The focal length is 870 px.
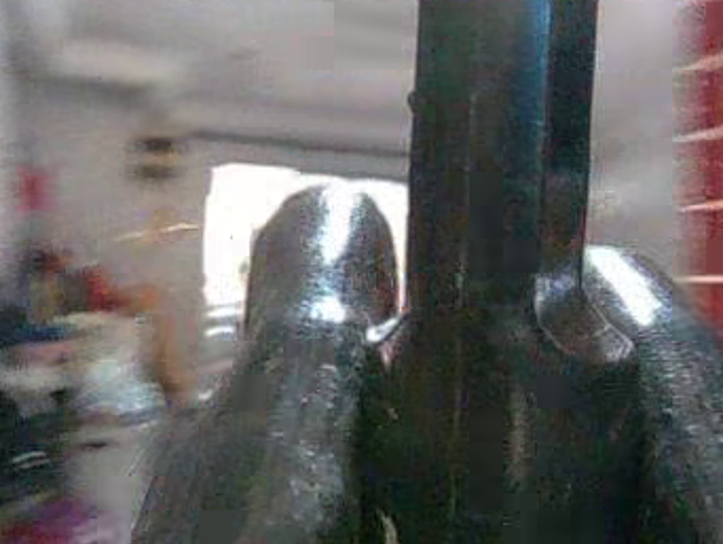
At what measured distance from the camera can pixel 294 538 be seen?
0.055 meters

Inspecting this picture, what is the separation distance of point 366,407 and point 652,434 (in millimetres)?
21

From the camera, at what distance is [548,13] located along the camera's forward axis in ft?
0.202

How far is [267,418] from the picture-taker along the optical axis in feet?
0.200

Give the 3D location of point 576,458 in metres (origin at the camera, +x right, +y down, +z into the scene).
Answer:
(0.016, 0.014, 0.063)

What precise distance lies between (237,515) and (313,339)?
0.017m

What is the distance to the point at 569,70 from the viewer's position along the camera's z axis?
2.50 inches

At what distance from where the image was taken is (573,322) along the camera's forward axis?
0.065 m

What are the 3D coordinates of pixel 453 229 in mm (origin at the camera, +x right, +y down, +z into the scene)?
(7, -3, 64)

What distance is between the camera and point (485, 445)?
0.208ft

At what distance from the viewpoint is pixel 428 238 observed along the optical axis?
2.55 inches

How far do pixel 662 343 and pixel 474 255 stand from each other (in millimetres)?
16

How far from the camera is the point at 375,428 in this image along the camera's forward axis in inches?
2.64

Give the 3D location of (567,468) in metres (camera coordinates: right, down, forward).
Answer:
(0.015, 0.014, 0.063)

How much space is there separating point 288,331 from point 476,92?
2.4cm

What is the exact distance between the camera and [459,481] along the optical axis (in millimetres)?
64
